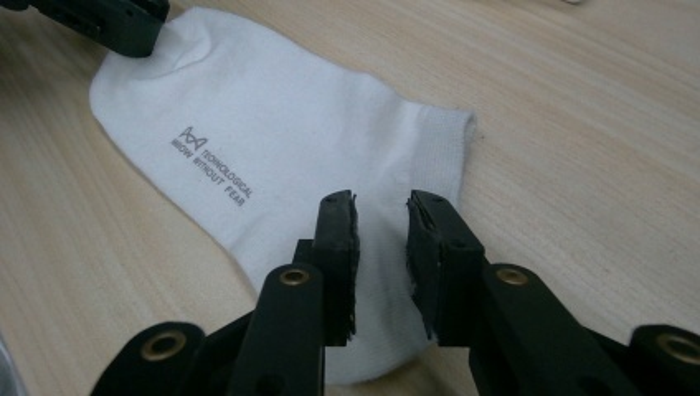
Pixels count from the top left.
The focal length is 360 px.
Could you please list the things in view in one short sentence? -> A white sock with printed text lies on a wood-grain surface, with black gripper jaws in front and another black gripper part at the top left.
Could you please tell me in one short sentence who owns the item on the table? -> I'm sorry, but I can't tell from the photo who owns it.
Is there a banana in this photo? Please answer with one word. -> No
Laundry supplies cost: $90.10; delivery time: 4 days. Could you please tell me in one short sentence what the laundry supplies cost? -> The laundry supplies cost $90.10.
please estimate depth for the flat sock located at column 273, row 157
Use centimetres. Digits only. -> 13.2
